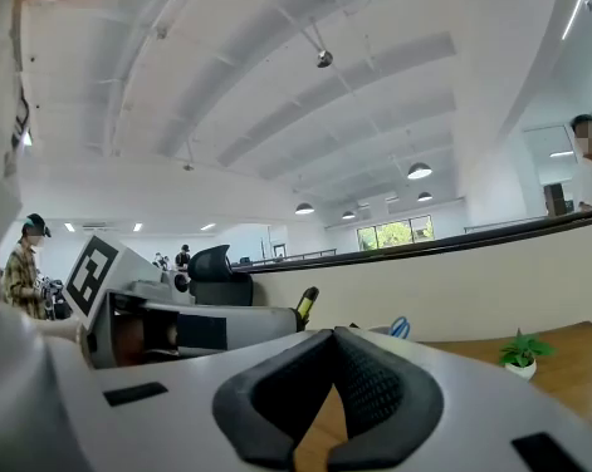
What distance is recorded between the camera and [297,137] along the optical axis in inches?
149.26

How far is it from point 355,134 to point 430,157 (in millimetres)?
2295

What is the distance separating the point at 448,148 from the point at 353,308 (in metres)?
5.284

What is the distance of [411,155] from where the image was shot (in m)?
4.050

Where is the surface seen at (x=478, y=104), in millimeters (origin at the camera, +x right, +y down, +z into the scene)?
(2557, -1988, 1619)

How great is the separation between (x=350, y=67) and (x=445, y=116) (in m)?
2.324

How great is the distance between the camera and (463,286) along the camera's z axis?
37.9 cm

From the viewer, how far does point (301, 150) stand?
4172mm

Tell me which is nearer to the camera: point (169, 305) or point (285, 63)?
point (169, 305)

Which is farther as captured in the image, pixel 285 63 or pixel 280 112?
pixel 280 112

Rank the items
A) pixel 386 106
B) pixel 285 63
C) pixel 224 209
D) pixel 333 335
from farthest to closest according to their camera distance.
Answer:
pixel 224 209 > pixel 386 106 > pixel 285 63 > pixel 333 335

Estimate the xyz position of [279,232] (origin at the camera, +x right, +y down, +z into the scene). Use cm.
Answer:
(-47.2, -8.9, 549.9)

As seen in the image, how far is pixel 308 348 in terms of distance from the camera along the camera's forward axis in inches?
3.29

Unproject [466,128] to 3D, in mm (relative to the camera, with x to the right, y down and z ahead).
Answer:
(3109, -2083, 2354)

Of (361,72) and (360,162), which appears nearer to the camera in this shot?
(361,72)

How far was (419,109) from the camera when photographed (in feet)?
9.133

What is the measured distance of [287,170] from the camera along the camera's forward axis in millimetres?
4875

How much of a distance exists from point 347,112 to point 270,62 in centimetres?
165.0

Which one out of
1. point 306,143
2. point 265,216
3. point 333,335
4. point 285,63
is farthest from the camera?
point 265,216

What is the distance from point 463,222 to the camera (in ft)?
12.560

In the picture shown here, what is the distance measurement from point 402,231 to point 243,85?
4.812 m

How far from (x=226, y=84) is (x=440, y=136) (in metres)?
4.475

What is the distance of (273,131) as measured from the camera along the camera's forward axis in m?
3.574
